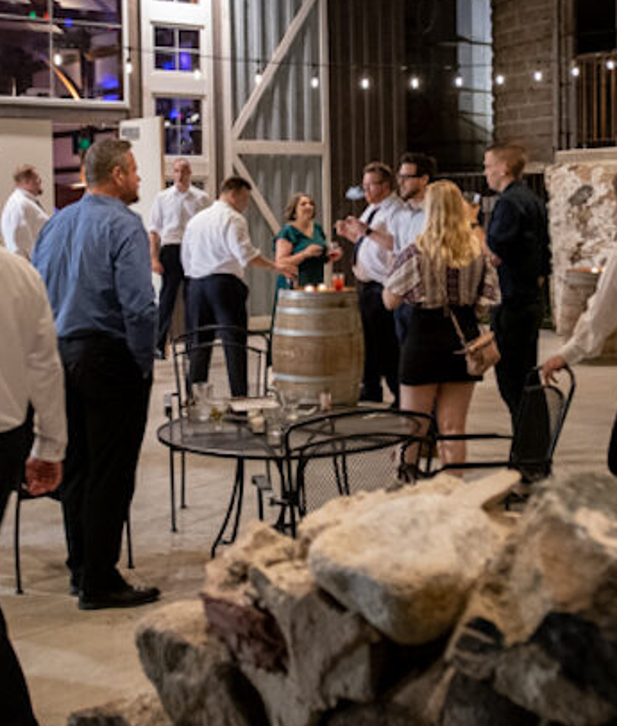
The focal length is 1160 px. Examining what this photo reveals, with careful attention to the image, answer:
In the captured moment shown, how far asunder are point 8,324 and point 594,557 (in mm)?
2124

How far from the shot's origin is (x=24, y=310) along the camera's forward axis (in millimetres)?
3456

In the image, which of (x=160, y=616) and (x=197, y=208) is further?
(x=197, y=208)

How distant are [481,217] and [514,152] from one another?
1097 centimetres

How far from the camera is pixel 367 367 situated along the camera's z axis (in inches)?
328

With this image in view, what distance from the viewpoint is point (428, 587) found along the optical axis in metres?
1.97

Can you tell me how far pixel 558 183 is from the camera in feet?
43.7

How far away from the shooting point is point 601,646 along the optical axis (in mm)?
1694

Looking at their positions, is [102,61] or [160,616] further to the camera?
[102,61]

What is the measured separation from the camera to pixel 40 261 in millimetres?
4780

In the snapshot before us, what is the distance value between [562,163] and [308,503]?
28.0ft

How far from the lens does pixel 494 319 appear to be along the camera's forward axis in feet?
22.0

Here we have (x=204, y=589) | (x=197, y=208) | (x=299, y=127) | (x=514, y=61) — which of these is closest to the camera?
(x=204, y=589)

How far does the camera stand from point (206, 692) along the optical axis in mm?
2304

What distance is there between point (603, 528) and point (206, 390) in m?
3.46

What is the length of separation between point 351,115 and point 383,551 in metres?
12.9

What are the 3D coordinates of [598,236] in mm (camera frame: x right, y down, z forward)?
(3232, -1412, 12944)

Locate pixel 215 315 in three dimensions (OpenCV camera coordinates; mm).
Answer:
(-730, -374, 9065)

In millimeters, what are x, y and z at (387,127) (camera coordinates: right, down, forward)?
(1024, -3052, 14863)

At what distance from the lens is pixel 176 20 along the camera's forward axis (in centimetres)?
1274

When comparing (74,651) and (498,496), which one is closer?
(498,496)

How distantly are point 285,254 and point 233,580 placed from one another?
7207mm

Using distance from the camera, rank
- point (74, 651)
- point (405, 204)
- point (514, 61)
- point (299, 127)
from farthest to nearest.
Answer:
1. point (514, 61)
2. point (299, 127)
3. point (405, 204)
4. point (74, 651)
